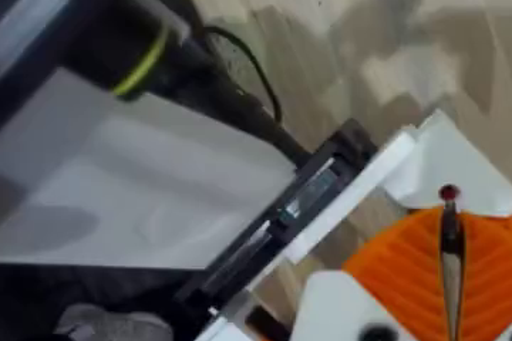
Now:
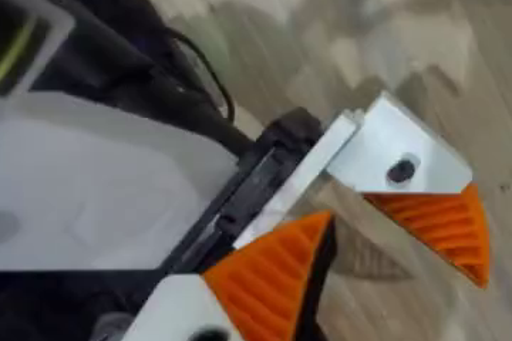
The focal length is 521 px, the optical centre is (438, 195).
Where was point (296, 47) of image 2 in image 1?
[332, 60]
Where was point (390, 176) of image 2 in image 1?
[442, 195]
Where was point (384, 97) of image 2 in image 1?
[442, 116]
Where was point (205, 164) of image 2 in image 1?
[266, 169]
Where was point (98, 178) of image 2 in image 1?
[177, 173]
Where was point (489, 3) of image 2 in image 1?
out of view
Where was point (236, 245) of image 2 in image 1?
[284, 250]
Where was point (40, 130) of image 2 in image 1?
[142, 122]
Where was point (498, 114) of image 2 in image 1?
out of view
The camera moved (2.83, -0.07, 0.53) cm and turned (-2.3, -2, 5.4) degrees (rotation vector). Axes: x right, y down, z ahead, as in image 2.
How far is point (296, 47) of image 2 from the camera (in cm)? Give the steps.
Same point in image 1: (332, 60)
Lens distortion: small
With the camera's turn undone = (332, 60) rotated by (2.3, 2, -5.4) degrees = (337, 48)
Shift in x = 337 - 296 = 41 px
Pixels from centre = 337 - 438 = -101 px
Depth = (focal length * move right - pixels from centre * move ahead) / shift = (521 * 2.83 - (-101) * 0.53) / 41 = (1474.43 - (-53.53)) / 41 = 1527.96 / 41 = 37.3 cm
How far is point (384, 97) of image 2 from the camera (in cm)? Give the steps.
Same point in image 1: (442, 116)
Lens distortion: small
With the camera's turn undone = (442, 116) rotated by (2.3, 2, -5.4) degrees = (452, 94)
Shift in x = 452 - 384 = 68 px
Pixels from centre = 452 - 438 = 14 px
Depth = (focal length * move right - pixels from centre * move ahead) / shift = (521 * 2.83 - 14 * 0.53) / 68 = (1474.43 - 7.42) / 68 = 1467.01 / 68 = 21.6 cm
